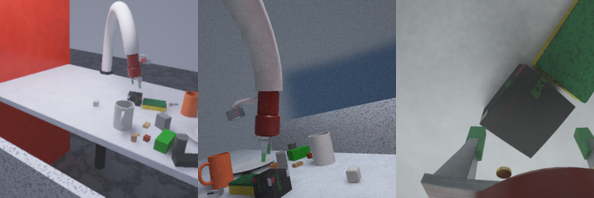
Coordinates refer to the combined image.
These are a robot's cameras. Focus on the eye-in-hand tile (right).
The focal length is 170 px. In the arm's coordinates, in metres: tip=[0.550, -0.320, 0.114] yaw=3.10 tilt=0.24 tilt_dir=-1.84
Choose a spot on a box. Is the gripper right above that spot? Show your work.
Box: pixel (526, 111)
Spot straight below the gripper: (523, 114)
Error right in the image ≈ 0.002 m
Error up in the image ≈ 0.003 m
Image right, in the arm's axes = (cos(yaw), sin(yaw)) = (cos(3.10), sin(3.10)) = (-0.999, 0.042)
Image up, in the arm's axes = (-sin(yaw), cos(yaw)) = (-0.042, -0.999)
Move = error right × image right + error up × image up = 0.002 × (-0.999, 0.042) + 0.003 × (-0.042, -0.999) = (-0.002, -0.003) m
Goal = tip + move = (0.550, -0.320) + (-0.002, -0.003) = (0.548, -0.323) m
Distance to move = √((-0.002)² + (-0.003)²) = 0.004 m
Lined up (within 0.02 m)? 0.004 < 0.02, so yes
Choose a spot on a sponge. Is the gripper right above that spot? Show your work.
Sponge: pixel (581, 48)
Spot straight below the gripper: (523, 114)
Error right in the image ≈ 0.060 m
Error up in the image ≈ 0.062 m
Image right, in the arm's axes = (cos(yaw), sin(yaw)) = (cos(3.10), sin(3.10)) = (-0.999, 0.042)
Image up, in the arm's axes = (-sin(yaw), cos(yaw)) = (-0.042, -0.999)
Move = error right × image right + error up × image up = 0.060 × (-0.999, 0.042) + 0.062 × (-0.042, -0.999) = (-0.063, -0.059) m
Goal = tip + move = (0.550, -0.320) + (-0.063, -0.059) = (0.487, -0.379) m
Distance to move = √((-0.063)² + (-0.059)²) = 0.086 m
Lined up (within 0.02 m)? 0.086 ≥ 0.02, so no
